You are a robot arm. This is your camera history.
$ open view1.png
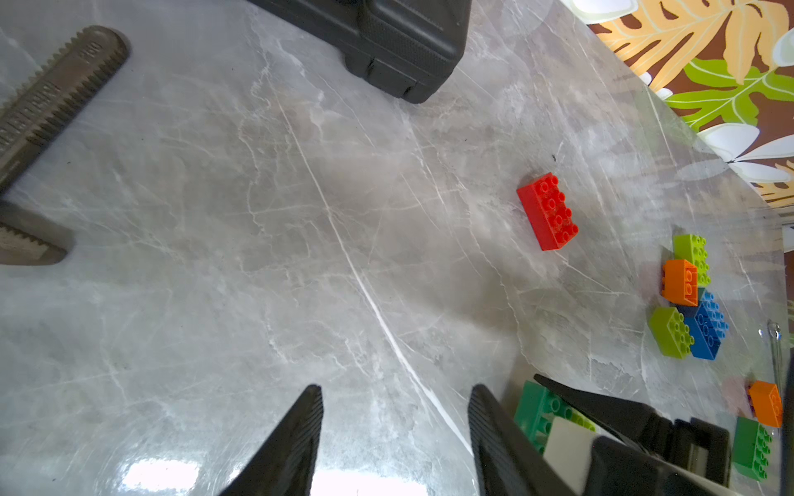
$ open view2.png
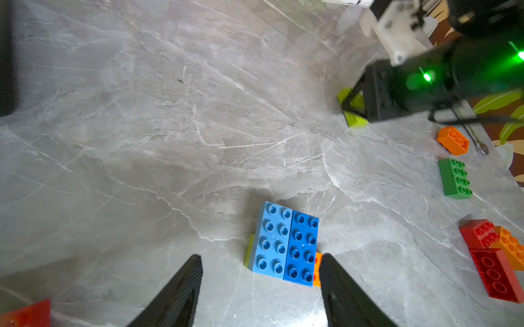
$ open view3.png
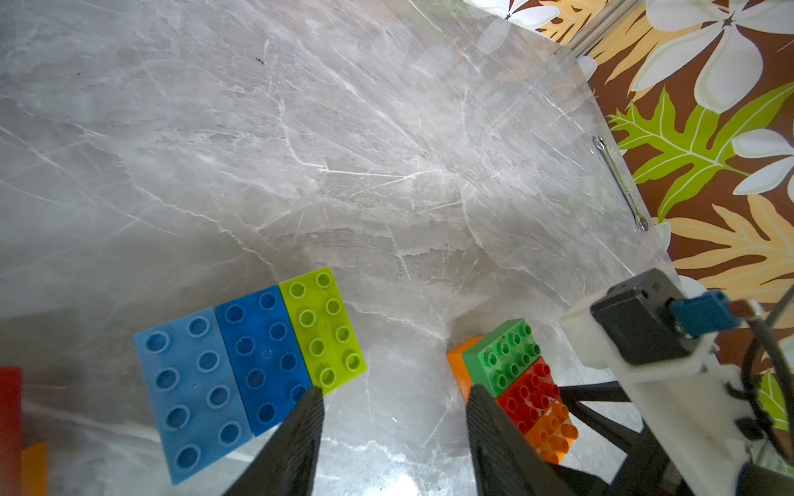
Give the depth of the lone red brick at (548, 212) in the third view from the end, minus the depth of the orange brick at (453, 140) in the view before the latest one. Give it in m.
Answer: -0.087
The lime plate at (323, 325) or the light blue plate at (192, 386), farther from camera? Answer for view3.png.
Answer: lime plate
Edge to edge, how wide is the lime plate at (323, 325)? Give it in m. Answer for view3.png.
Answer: 0.031
